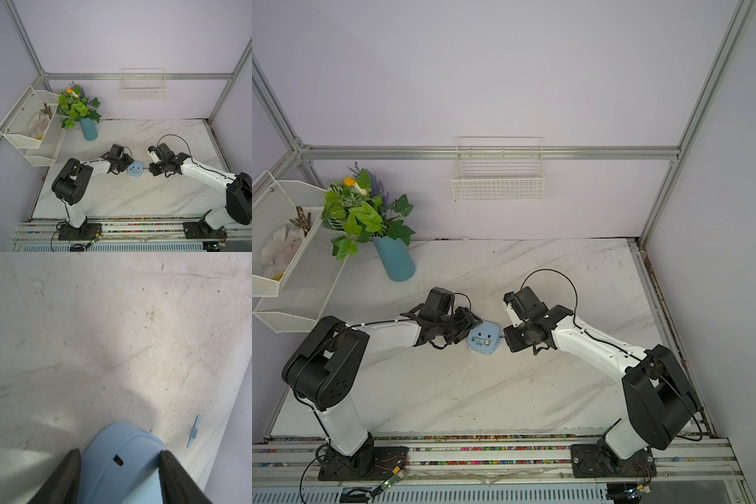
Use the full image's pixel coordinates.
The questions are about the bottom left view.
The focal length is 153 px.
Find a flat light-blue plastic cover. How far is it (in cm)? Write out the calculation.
Position in the image: (194, 431)
Opposite edges: (188, 448), (199, 415)
Apparent size = sqrt((199 - 188)**2 + (448 - 415)**2) = 35 px
Actual size ~ 5.8 cm
Distance = focal length * actual size / apparent size = 153 * 5.8 / 35 = 25.4 cm
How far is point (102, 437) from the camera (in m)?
0.104
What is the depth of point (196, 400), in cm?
23.9
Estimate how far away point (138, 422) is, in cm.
14.0
